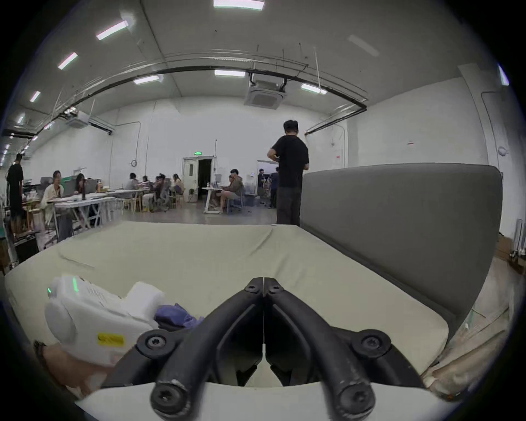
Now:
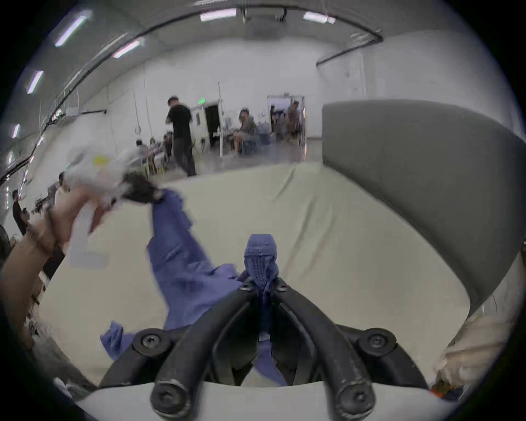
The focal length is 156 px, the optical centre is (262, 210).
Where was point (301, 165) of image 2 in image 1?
[279, 227]
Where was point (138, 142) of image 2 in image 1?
[132, 175]
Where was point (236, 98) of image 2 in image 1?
[228, 159]
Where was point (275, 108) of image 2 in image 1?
[264, 172]
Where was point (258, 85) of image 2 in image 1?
[251, 148]
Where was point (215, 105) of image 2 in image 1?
[209, 160]
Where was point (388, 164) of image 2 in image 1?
[355, 223]
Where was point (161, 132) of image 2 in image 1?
[154, 173]
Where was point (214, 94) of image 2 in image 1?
[209, 150]
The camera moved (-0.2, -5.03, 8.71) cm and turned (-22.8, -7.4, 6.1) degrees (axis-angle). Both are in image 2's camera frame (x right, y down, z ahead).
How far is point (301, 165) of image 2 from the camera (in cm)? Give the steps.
Same point in image 1: (279, 227)
Lens distortion: small
Without the rotation = (279, 227) rotated by (22.8, 7.4, -6.1) degrees = (300, 160)
Disparity in y = 160 - 165 = -5 px, too small to triangulate
Estimated depth ≈ 121.4 cm
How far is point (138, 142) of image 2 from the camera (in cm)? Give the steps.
Same point in image 1: (132, 175)
Lens distortion: too large to triangulate
Estimated depth ≈ 354.6 cm
